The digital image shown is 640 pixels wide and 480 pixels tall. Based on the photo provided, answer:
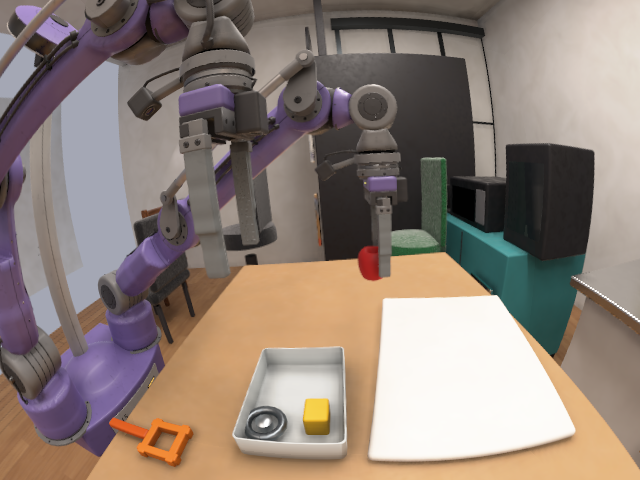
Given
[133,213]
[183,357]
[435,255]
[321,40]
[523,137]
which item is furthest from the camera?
[133,213]

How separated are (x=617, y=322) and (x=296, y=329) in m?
0.999

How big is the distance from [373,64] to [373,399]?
2.167 metres

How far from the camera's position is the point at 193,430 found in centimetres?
34.9

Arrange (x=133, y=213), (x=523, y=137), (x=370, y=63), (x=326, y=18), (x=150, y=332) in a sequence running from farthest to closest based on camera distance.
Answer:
1. (x=133, y=213)
2. (x=326, y=18)
3. (x=523, y=137)
4. (x=370, y=63)
5. (x=150, y=332)

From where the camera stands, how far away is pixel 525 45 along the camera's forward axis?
178.2 centimetres

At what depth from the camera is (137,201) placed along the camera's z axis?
11.225ft

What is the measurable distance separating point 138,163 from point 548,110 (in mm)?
5071

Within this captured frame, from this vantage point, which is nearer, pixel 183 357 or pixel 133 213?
pixel 183 357

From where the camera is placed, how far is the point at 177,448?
0.961ft

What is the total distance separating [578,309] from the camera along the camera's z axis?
1619 millimetres

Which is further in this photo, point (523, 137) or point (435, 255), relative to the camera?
point (523, 137)

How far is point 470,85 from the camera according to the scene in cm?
276.4

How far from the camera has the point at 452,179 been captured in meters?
1.818

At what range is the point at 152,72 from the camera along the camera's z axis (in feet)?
9.442

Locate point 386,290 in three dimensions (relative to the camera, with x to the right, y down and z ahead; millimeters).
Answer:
(202, 153, 807)

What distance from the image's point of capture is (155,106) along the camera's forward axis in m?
0.210

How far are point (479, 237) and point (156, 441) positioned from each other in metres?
1.611

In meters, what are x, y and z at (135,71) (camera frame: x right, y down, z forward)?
(-2.731, -2.495, 2.865)

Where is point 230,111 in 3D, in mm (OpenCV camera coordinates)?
(-71, -102, 193)

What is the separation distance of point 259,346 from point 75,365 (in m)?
0.485

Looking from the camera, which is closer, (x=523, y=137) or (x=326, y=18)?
(x=523, y=137)

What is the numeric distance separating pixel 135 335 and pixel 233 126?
0.675m
